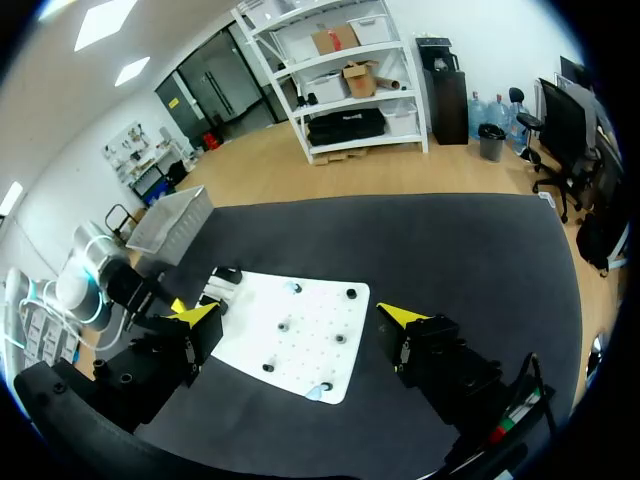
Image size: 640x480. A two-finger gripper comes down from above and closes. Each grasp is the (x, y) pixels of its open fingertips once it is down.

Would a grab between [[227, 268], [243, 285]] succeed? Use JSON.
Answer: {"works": true}

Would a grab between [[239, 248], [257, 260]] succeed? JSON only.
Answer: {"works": false, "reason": "misses"}

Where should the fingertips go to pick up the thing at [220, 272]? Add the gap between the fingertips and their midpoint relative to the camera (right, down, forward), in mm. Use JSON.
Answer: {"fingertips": [[228, 294], [241, 264]], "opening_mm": 63, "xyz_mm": [-127, 82, 359]}

